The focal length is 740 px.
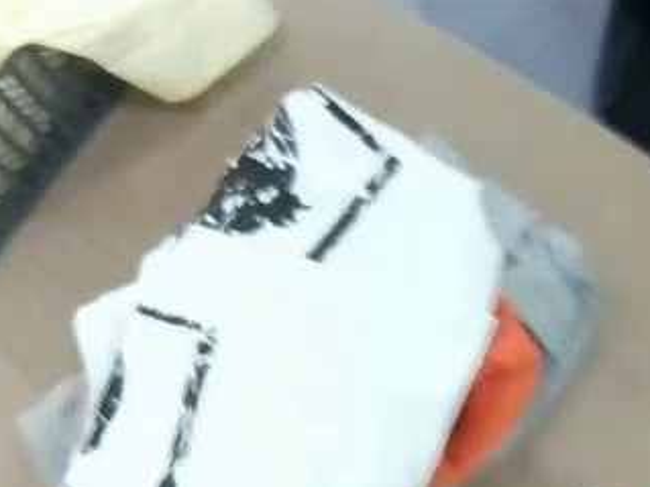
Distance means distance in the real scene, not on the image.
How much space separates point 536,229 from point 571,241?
0.022 m

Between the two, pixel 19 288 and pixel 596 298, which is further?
pixel 19 288

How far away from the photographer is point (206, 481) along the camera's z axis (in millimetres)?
329

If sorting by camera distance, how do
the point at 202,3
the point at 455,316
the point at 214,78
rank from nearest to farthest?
the point at 455,316, the point at 202,3, the point at 214,78

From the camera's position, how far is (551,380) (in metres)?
0.408

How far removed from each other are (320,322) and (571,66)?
1.325 m

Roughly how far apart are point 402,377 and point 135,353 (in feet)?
0.425

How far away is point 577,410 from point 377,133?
206 mm

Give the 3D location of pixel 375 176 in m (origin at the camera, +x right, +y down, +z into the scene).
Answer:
(0.023, -0.031, 0.339)

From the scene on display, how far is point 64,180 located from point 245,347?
277 millimetres

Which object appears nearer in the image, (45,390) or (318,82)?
(45,390)

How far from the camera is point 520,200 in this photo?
466 millimetres

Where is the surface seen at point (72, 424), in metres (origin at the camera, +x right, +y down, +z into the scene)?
(-0.158, 0.107, 0.429)

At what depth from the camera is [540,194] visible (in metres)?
0.465

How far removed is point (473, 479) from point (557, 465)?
50mm

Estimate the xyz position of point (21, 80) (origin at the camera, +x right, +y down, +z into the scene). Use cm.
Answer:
(-20.1, -11.1, 45.6)

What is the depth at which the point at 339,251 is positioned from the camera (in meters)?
0.341

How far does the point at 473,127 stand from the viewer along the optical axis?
0.491m

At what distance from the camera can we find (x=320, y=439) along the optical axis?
1.080 ft

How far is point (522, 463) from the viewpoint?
40.5cm

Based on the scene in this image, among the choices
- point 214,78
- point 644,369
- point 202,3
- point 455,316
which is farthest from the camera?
point 214,78

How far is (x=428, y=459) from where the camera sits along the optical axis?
0.339m
